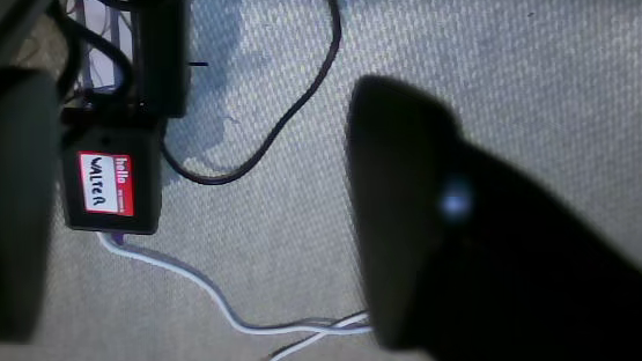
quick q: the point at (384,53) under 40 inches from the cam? yes
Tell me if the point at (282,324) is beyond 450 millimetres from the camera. yes
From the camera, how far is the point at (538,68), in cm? I'd say 61.8 centimetres.
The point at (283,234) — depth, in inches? Looks like 28.0 inches.
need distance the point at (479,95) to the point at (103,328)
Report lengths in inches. Looks like 20.3 inches.
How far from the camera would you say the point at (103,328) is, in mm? Its depth is about 773 millimetres.
